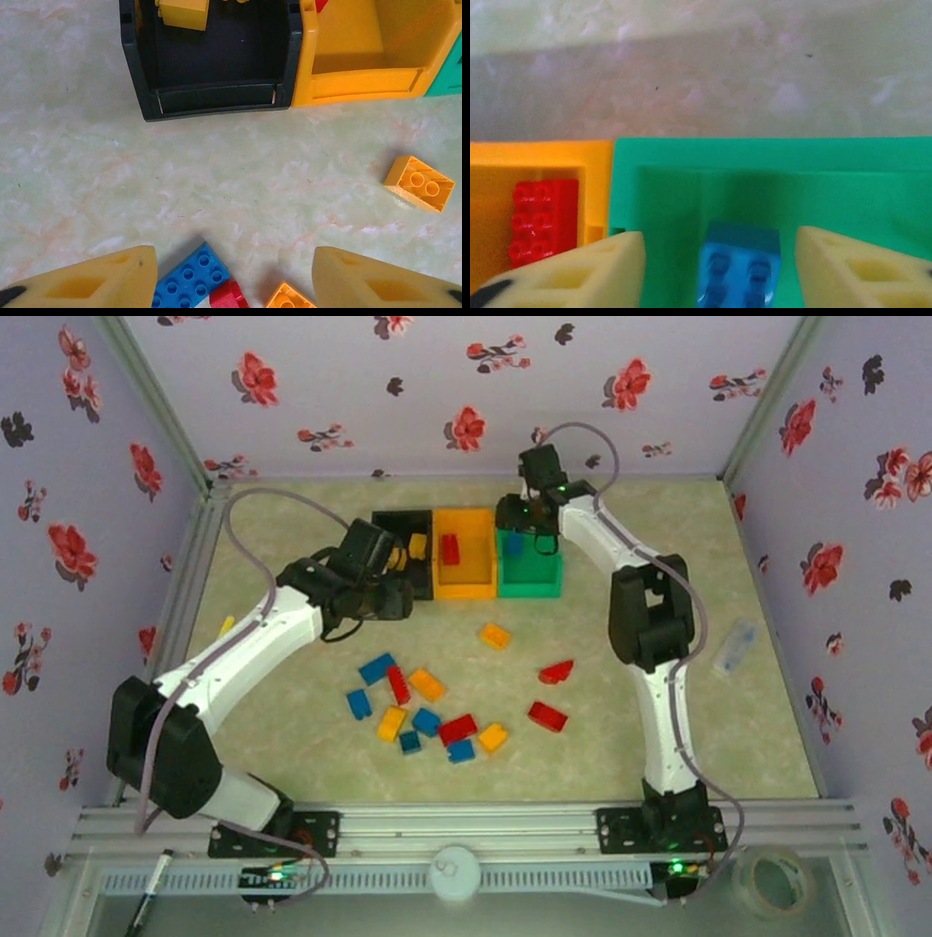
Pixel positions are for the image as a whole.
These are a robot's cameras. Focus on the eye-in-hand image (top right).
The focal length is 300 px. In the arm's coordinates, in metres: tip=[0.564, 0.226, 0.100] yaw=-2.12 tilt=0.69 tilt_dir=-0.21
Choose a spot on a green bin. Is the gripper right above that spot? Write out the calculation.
Green bin: at (789, 160)
Where the gripper would land: (756, 219)
Offset right in the picture ≈ 0.023 m
Offset up in the picture ≈ 0.025 m
Picture right, in the arm's axes = (cos(yaw), sin(yaw)) = (cos(-2.12), sin(-2.12)) = (-0.522, -0.853)
Picture up, in the arm's axes = (-sin(yaw), cos(yaw)) = (0.853, -0.522)
Move = offset right * picture right + offset up * picture up = 0.023 * (-0.522, -0.853) + 0.025 * (0.853, -0.522) = (0.009, -0.033) m
Target = tip + move = (0.564, 0.226) + (0.009, -0.033) = (0.573, 0.193) m
Length of the move = sqrt(0.009^2 + (-0.033)^2) = 0.034 m
Lined up (within 0.02 m)? 0.034 >= 0.02, so no
